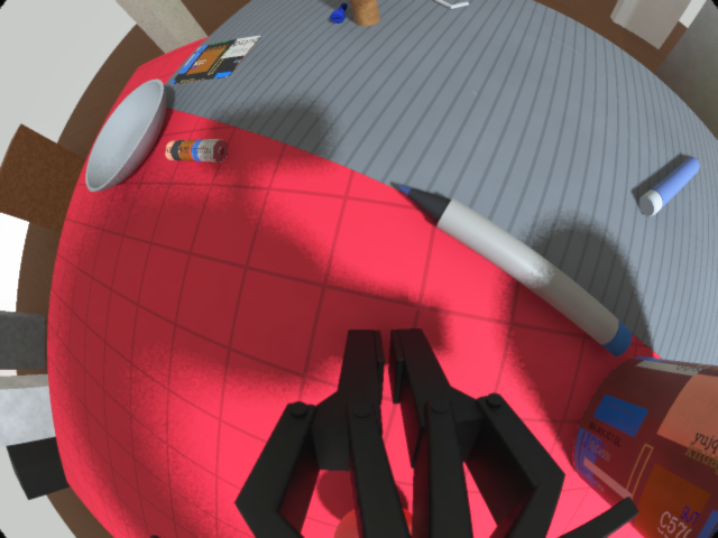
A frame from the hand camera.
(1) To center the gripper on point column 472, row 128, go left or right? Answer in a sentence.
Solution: To line up with point column 472, row 128, the gripper must shift right.
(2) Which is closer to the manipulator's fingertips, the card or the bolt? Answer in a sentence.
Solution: Given the card and the bolt, the closer one to the gripper is the bolt.
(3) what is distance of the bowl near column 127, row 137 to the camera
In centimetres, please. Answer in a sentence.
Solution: From where the picture was taken, the bowl is about 17.2 cm away.
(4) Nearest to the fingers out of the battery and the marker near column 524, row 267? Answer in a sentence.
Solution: Considering the battery and the marker near column 524, row 267, the one nearest the gripper tips turns out to be the marker.
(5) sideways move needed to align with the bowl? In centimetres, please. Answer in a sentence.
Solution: Measured left/right from the fingertips, the bowl sits 22.6 cm to the left.
